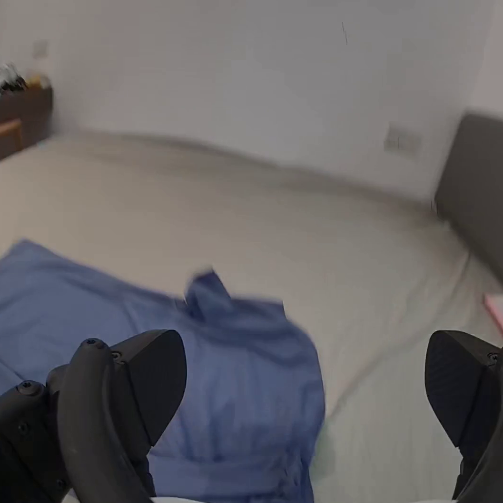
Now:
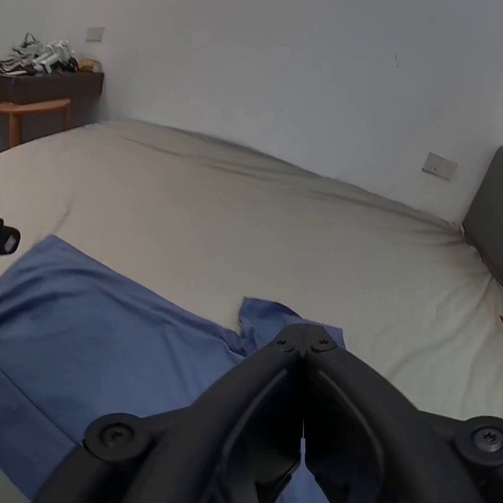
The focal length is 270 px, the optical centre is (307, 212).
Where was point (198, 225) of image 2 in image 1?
[140, 234]
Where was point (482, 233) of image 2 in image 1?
[455, 207]
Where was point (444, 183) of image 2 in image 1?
[410, 156]
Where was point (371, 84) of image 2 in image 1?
[322, 63]
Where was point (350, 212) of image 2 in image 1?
[310, 199]
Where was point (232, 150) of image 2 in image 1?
[185, 149]
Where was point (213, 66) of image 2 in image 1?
[157, 65]
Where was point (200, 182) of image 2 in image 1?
[147, 187]
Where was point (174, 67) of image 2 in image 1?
[120, 72]
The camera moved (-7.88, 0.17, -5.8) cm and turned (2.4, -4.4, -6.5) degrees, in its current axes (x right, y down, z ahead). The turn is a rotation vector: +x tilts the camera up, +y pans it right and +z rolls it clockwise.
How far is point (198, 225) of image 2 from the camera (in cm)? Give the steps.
Same point in image 1: (140, 234)
Lens distortion: too large to triangulate
Depth by eye ≈ 64.4 cm
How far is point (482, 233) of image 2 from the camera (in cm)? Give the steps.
Same point in image 1: (455, 207)
Lens distortion: too large to triangulate
Depth by eye ≈ 108.4 cm
